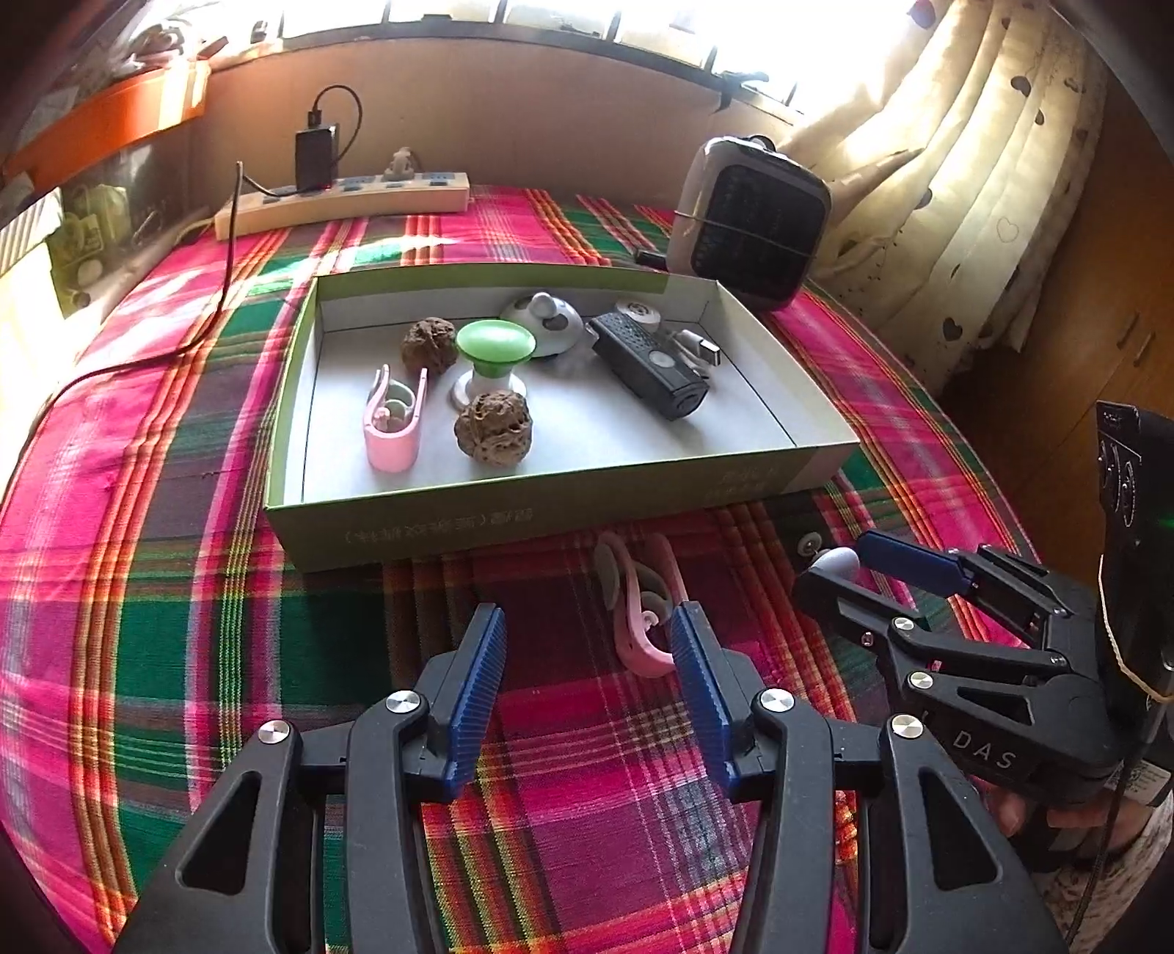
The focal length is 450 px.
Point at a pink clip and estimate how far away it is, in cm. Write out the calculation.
Location: (642, 594)
Edges: (609, 609), (686, 590)
Size in the image = sqrt((686 - 609)**2 + (609 - 590)**2) = 79 px
Physical size ~ 2.6 cm
Distance from the camera = focal length * physical size / size in the image = 450 * 2.6 / 79 = 14.8 cm
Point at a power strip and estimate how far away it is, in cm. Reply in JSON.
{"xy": [430, 194], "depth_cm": 32.3}
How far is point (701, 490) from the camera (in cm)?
16.7
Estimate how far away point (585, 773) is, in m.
0.114
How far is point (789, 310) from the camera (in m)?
0.372
